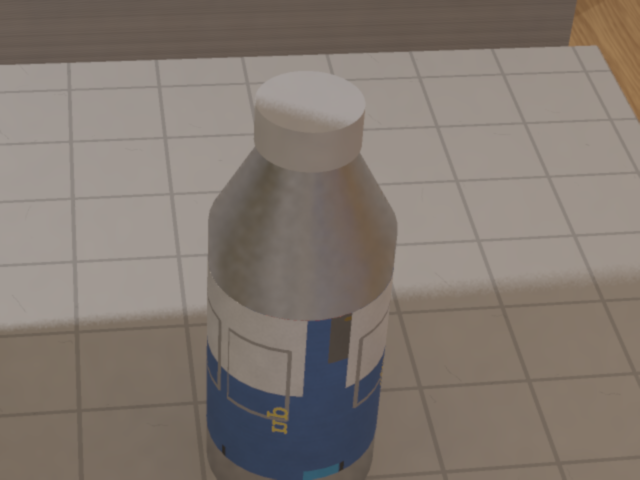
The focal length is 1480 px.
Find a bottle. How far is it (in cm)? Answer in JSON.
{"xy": [298, 291], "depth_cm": 40.9}
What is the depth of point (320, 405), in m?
0.438
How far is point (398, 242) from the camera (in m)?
0.575
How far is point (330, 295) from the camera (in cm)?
41.1
